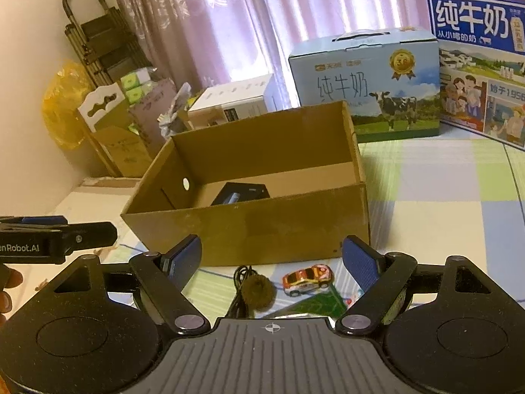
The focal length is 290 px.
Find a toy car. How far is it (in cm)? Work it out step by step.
Position in the image: (316, 277)
Edge pixels: (283, 286), (332, 273)
Size in pixels = √((332 - 283)² + (286 - 273)²) = 51 px
True size ≈ 6.3 cm
Distance from the camera = focal length × true size / size in pixels = 290 × 6.3 / 51 = 35.8 cm
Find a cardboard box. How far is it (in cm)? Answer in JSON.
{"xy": [303, 153], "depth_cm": 51.6}
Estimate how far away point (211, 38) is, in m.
1.509
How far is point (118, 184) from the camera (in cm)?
130.2
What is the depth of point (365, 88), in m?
0.477
